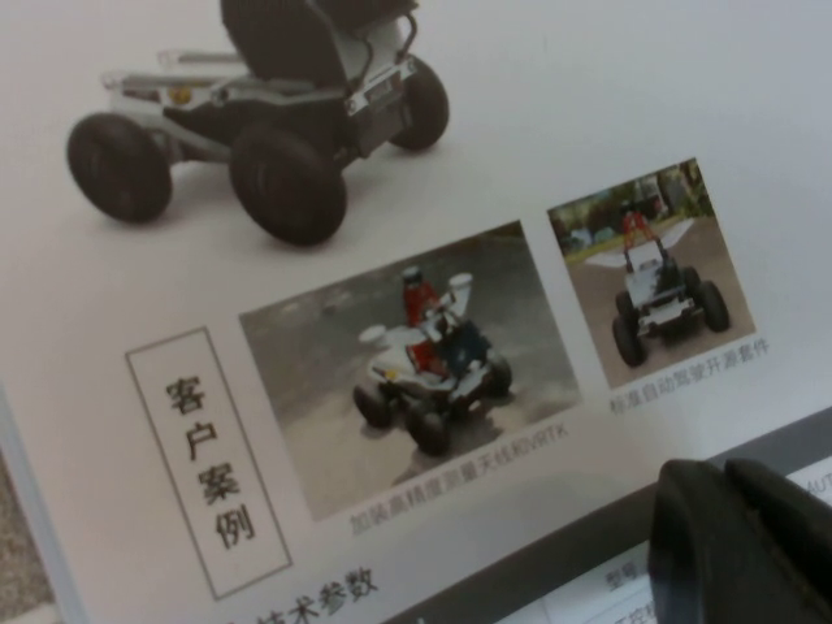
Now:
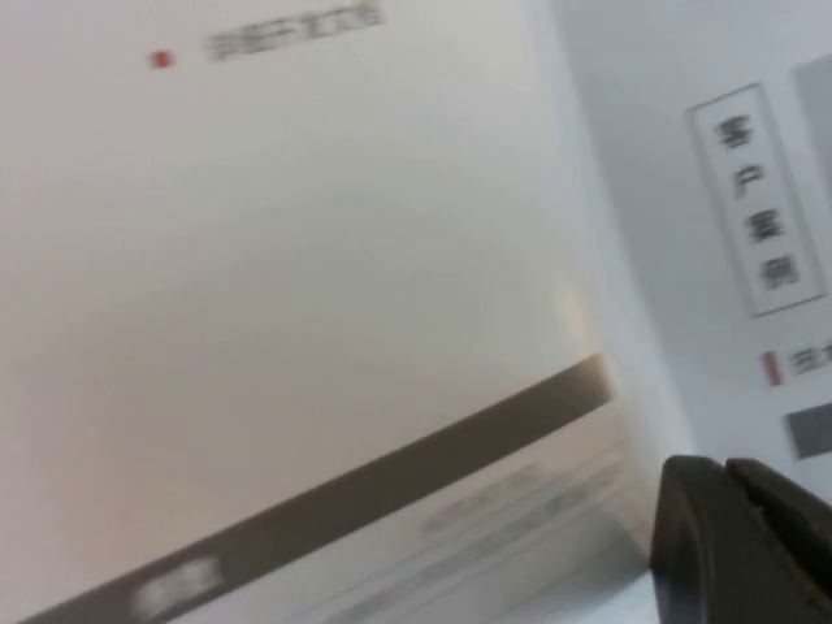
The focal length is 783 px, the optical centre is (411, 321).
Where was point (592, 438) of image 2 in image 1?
out of view
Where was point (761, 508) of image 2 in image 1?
on the gripper
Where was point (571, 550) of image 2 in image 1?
out of view
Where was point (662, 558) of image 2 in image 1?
on the gripper
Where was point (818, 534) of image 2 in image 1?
on the gripper
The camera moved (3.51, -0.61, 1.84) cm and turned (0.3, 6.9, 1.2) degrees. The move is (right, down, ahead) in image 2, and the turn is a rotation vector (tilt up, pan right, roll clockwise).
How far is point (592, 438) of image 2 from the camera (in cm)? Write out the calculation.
In image 1: out of view, so can't triangulate
Depth: about 14.0 cm
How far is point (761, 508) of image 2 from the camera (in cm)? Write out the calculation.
In image 1: it moves with the camera, so can't triangulate
Depth: about 9.6 cm
